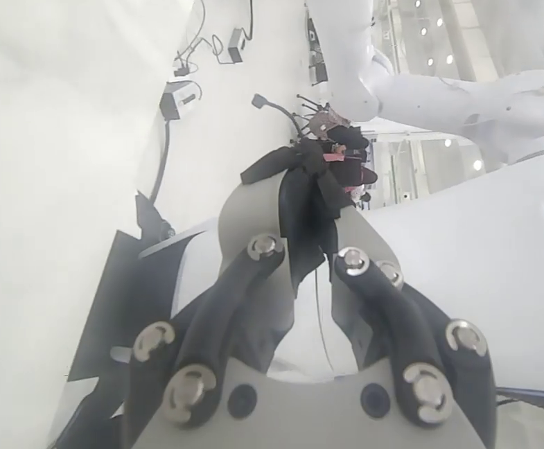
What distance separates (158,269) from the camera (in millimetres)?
638

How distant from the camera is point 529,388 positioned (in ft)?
0.947

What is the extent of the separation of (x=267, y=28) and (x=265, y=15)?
0.128 m

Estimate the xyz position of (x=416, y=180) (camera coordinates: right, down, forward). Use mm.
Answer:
(2607, -800, 5113)

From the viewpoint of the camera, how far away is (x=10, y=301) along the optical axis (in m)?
0.285

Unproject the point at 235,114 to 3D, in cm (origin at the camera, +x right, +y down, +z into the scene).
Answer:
(-27.0, -87.6, 237.8)

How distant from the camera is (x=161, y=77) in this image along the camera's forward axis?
1.447 feet

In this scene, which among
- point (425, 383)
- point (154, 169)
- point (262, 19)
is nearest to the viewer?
point (425, 383)

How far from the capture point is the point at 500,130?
383mm

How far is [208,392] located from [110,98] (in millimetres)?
381

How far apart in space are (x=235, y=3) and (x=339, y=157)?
2277mm

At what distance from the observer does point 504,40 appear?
4.054 meters

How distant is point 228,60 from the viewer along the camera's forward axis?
2.224m

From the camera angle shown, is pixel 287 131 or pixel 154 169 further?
pixel 287 131

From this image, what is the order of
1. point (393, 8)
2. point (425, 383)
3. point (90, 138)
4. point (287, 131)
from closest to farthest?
point (425, 383), point (90, 138), point (287, 131), point (393, 8)

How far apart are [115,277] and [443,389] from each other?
2.566 ft

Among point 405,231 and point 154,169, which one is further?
point 154,169

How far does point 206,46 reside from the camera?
1.927 meters

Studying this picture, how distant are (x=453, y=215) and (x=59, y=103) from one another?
0.428m

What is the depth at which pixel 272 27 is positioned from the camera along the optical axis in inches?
126.12

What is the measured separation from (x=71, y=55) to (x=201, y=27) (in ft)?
6.151

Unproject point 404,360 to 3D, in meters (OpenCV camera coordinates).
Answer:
(0.028, 0.027, 0.065)

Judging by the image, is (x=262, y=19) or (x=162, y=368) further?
(x=262, y=19)
